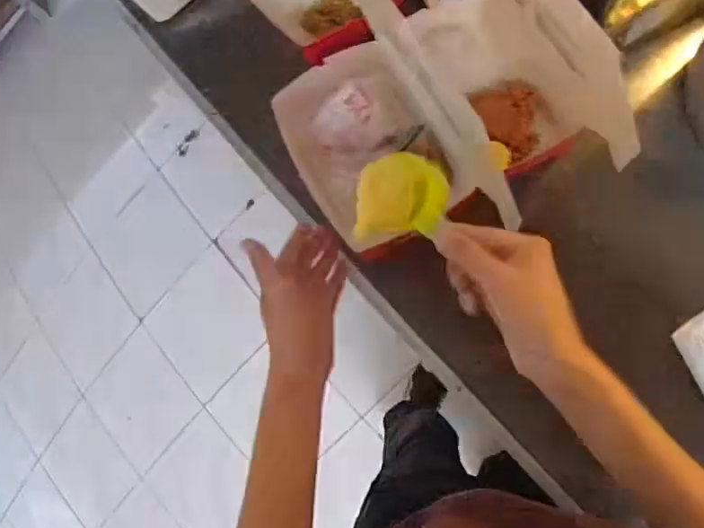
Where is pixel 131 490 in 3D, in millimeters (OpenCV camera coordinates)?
(-559, 508, 1188)

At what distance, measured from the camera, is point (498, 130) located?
484 millimetres

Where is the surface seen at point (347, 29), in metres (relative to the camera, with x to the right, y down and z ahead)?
(-0.013, -0.220, 0.489)

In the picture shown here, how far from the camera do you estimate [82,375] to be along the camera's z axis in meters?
1.270

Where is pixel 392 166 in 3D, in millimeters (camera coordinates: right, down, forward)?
(26, -68, 384)

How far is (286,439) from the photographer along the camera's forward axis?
0.365 meters

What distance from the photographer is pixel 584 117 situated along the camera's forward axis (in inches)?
17.64

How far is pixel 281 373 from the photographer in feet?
1.246

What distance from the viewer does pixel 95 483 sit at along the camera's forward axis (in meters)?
1.204

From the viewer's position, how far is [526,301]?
1.064 ft

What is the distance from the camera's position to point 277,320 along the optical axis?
0.389 metres

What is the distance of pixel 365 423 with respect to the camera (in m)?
1.187
